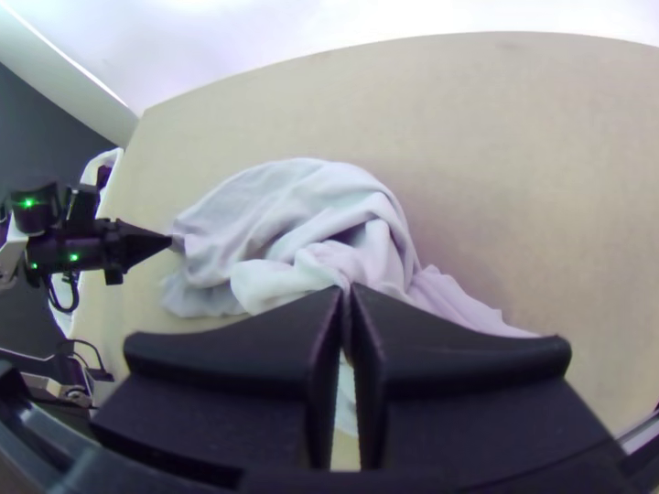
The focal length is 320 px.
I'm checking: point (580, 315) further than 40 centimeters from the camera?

No

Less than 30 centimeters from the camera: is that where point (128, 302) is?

No

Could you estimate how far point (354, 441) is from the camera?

27.3 centimeters

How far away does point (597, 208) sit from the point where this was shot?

22.6 centimeters

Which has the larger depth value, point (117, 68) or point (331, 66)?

Point (117, 68)

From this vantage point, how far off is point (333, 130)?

39.3 centimeters

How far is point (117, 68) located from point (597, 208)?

120.4 centimeters

